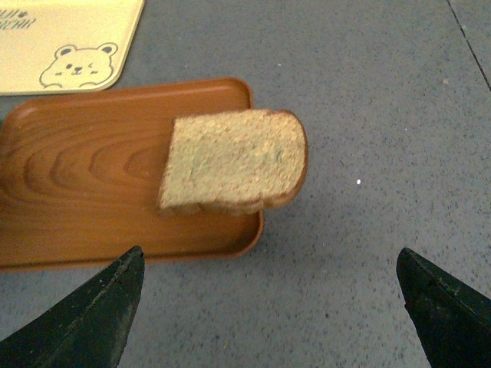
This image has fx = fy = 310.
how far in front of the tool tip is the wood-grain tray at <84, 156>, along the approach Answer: 245 millimetres
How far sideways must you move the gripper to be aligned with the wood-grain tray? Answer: left: 195 millimetres
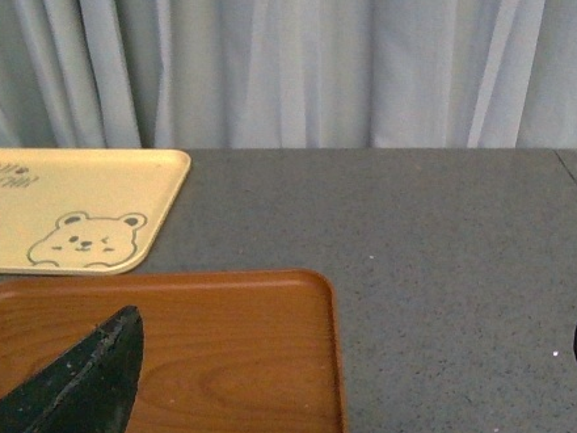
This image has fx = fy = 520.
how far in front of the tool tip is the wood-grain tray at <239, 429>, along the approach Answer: 150 millimetres
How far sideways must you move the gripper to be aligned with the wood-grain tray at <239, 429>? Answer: left: 60 millimetres
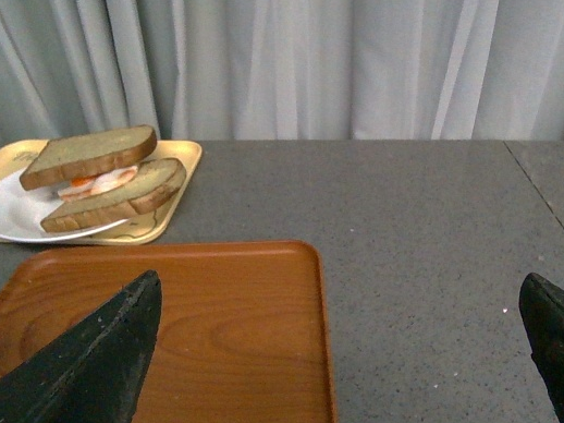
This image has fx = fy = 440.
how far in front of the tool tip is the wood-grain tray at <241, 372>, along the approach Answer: 151 millimetres
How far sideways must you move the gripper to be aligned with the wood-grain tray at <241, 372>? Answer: left: 60 millimetres
